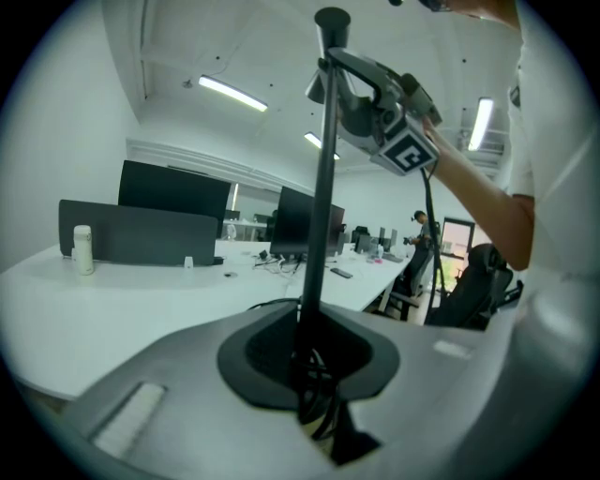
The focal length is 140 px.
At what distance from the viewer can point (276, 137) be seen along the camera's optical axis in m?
3.558

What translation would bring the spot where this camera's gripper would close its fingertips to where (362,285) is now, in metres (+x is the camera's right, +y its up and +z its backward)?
(0.355, -0.236, -0.666)

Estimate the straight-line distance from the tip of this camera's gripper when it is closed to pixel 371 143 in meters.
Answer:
0.203

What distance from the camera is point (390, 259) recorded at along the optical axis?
1706mm

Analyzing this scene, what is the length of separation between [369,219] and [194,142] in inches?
190.97

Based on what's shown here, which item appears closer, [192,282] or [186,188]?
[192,282]

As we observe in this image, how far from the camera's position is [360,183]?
13.093 ft

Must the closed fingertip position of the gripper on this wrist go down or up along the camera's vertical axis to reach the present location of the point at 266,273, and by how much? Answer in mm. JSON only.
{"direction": "down", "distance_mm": 149}

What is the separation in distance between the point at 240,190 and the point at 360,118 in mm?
4075

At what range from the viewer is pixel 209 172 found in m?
3.007

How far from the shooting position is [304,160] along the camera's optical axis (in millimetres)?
4429

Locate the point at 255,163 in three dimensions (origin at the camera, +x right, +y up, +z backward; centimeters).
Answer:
(-124.4, 199.9, -350.2)

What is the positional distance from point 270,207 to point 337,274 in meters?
3.809

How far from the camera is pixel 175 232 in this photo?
1.726 ft

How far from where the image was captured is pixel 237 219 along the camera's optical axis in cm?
346.8

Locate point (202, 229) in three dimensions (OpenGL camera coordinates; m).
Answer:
(-0.477, 0.037, -0.606)

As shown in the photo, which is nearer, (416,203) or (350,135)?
(350,135)

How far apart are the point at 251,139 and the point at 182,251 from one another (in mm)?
3859

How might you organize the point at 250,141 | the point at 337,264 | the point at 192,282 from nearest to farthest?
the point at 192,282 < the point at 337,264 < the point at 250,141

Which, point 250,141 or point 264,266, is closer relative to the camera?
point 264,266

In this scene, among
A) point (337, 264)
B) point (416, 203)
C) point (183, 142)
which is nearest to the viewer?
point (337, 264)

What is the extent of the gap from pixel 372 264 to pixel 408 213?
2711 mm

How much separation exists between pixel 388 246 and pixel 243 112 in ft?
14.599

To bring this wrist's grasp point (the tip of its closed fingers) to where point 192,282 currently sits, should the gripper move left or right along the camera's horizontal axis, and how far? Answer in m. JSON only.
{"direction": "left", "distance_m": 0.453}

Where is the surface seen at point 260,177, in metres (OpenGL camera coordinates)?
(-1.131, 1.637, -3.653)

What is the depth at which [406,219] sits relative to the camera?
3032 mm

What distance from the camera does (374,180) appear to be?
144.14 inches
